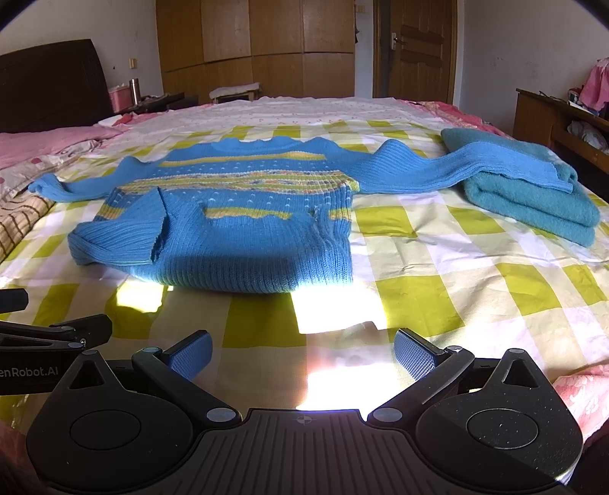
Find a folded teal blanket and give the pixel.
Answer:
[532, 198]

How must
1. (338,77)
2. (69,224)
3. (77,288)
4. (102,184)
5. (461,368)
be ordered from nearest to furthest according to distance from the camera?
(461,368)
(77,288)
(69,224)
(102,184)
(338,77)

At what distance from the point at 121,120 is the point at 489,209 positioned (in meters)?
1.611

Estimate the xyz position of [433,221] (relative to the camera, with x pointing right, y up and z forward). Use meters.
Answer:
(0.133, 0.043, 0.270)

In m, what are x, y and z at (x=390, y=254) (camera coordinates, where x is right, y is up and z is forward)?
(0.073, 0.008, 0.236)

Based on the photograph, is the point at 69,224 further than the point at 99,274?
Yes

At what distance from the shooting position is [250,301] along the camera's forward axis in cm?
20.0

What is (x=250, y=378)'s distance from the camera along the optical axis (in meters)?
0.155

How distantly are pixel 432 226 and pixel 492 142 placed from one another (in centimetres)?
22.9

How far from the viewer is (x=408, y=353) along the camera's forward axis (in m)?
0.111

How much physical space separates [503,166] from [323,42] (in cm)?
223.4

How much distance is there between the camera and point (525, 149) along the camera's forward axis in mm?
347

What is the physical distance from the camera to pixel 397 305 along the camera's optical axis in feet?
0.631

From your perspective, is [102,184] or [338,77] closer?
[102,184]

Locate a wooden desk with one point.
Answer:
(552, 117)

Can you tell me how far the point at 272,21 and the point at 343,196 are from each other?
2.302 meters

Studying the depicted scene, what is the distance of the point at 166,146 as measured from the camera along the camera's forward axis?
53.1 centimetres

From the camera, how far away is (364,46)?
2.098 metres

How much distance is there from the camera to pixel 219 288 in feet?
0.648
